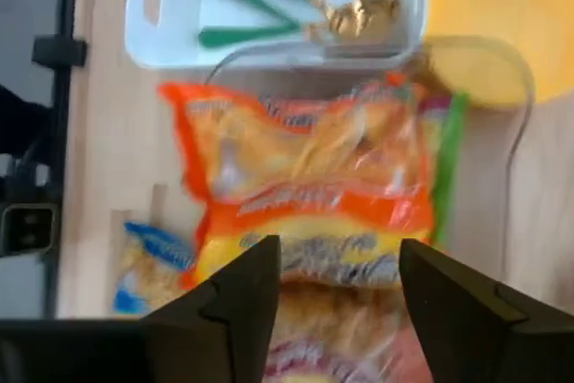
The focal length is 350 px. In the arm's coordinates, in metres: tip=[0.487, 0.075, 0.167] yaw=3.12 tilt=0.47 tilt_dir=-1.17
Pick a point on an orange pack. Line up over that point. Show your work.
Orange pack: pixel (309, 175)
Spot straight below the gripper: (355, 239)
Gap right in the image ≈ -0.021 m
Gap up in the image ≈ 0.031 m
Image right, in the arm's axes = (cos(yaw), sin(yaw)) = (cos(3.12), sin(3.12)) = (-1.000, 0.022)
Image up, in the arm's axes = (-sin(yaw), cos(yaw)) = (-0.022, -1.000)
Move = gap right * image right + gap up * image up = -0.021 * (-1.000, 0.022) + 0.031 * (-0.022, -1.000) = (0.020, -0.031) m
Goal = tip + move = (0.487, 0.075) + (0.020, -0.031) = (0.507, 0.044) m
Length of the move = sqrt(0.020^2 + (-0.031)^2) = 0.037 m
Already lined up (within 0.02 m)? 0.037 >= 0.02, so no
